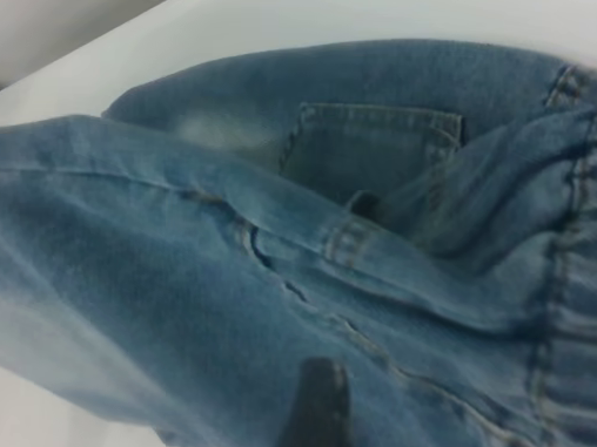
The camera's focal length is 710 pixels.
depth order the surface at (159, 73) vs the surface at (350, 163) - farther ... The surface at (159, 73)
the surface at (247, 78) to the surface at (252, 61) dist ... 1.0 centimeters
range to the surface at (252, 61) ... 42.3 centimeters
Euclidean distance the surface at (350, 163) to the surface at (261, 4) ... 14.8 centimeters
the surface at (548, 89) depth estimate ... 27.7 centimeters
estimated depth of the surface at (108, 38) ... 62.8 centimeters
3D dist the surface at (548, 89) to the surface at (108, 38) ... 45.3 centimeters
